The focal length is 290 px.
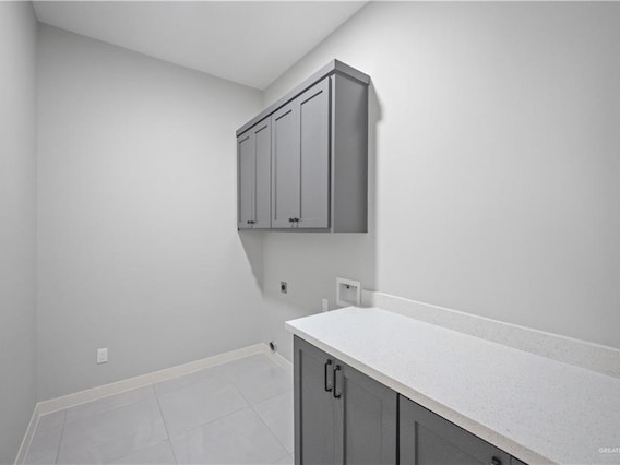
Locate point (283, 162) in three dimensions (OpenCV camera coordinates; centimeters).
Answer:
(-19, -50, 206)

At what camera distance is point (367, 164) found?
1.82 m

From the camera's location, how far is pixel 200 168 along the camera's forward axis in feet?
8.73

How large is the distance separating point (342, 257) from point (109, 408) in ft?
6.57

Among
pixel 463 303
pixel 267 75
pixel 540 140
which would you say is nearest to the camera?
pixel 540 140

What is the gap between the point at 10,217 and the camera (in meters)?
1.47

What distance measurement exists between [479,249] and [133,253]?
8.04 feet

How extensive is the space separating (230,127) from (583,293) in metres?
2.79

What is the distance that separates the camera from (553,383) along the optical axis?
0.93m

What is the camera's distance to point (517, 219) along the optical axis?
46.9 inches

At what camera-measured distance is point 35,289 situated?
1998 millimetres

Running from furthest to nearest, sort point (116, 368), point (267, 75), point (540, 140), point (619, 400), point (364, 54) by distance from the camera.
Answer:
point (267, 75) > point (116, 368) > point (364, 54) > point (540, 140) > point (619, 400)

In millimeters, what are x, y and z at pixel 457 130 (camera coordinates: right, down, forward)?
(709, -490, 1388)

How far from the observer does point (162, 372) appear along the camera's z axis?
249 centimetres

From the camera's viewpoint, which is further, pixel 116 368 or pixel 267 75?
pixel 267 75

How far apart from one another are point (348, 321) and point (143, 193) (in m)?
1.96

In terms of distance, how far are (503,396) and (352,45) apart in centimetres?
209

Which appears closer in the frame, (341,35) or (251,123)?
(341,35)

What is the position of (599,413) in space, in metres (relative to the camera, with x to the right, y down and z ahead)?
(0.78, 0.49, 0.78)

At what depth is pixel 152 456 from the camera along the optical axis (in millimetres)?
1653

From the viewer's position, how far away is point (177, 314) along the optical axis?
2572 mm

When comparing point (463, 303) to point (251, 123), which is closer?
point (463, 303)

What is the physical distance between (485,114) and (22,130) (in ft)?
8.10
